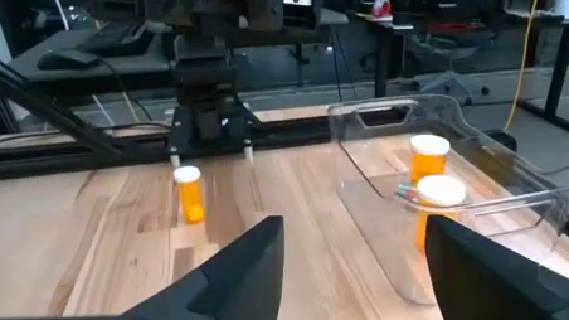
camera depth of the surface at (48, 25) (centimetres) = 349.0
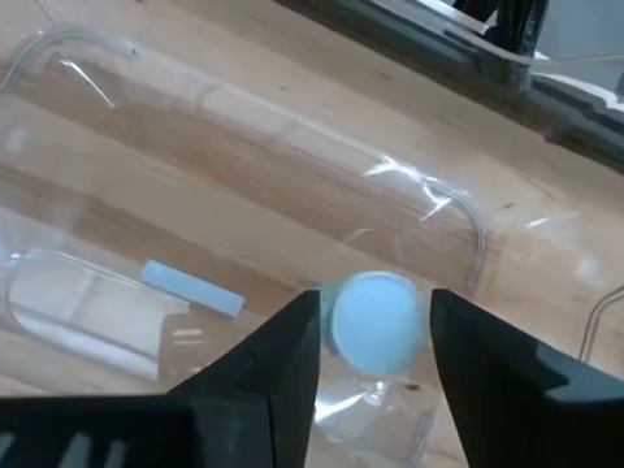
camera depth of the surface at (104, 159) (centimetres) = 18.6
